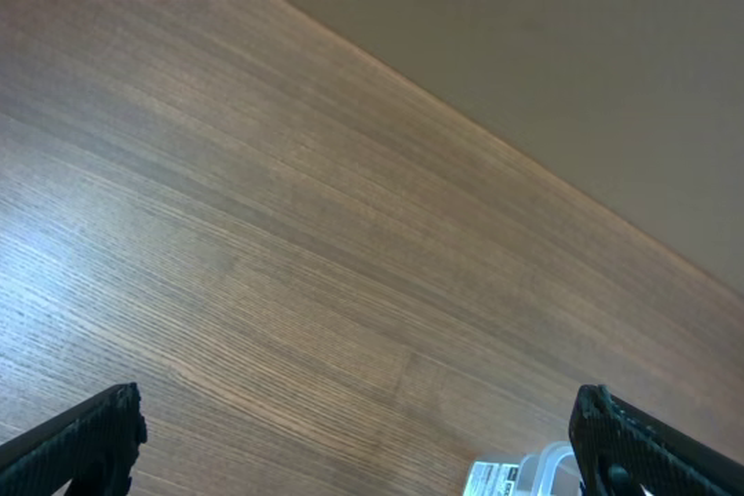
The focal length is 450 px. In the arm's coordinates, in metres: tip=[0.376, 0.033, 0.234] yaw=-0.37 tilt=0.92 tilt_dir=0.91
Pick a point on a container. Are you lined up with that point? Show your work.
Container: pixel (540, 476)
Going straight down, the gripper lands at: (227, 430)
Error right in the image ≈ 0.182 m
Error up in the image ≈ -0.025 m
Image right, in the arm's axes = (cos(yaw), sin(yaw)) = (cos(-0.37), sin(-0.37)) = (0.932, -0.362)
Image up, in the arm's axes = (-sin(yaw), cos(yaw)) = (0.362, 0.932)
Move = error right · image right + error up · image up = 0.182 · (0.932, -0.362) + (-0.025) · (0.362, 0.932) = (0.161, -0.089) m
New position = tip + move = (0.376, 0.033) + (0.161, -0.089) = (0.537, -0.056) m
Length of the move = √(0.161² + (-0.089)²) = 0.184 m
Lined up (within 0.02 m)? 0.184 ≥ 0.02, so no
